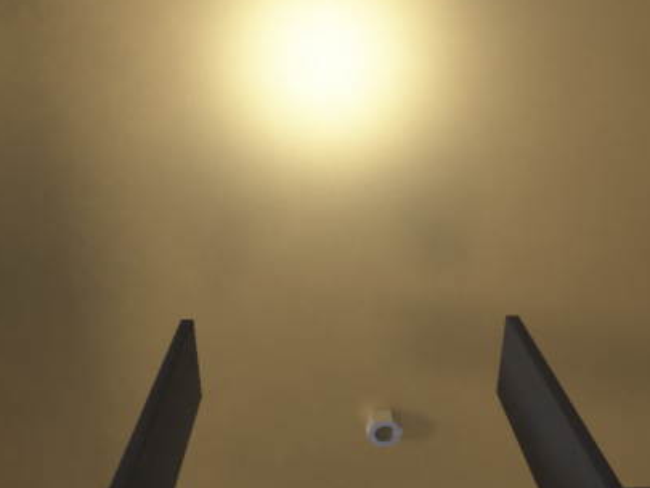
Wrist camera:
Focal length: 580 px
I want to know how far the tray @ (323, 219) is from the nut @ (387, 434). (in millimeters) Just the number.
Answer: 74
what's the real distance the point at (499, 464) to the point at (40, 34)
(in millimeters) Just the number.
Answer: 181
Estimate the distance from the camera to the nut @ (387, 434). (in millimeters) Just the number.
Answer: 180
The tray @ (323, 219): less than 200 mm from camera?
Answer: yes
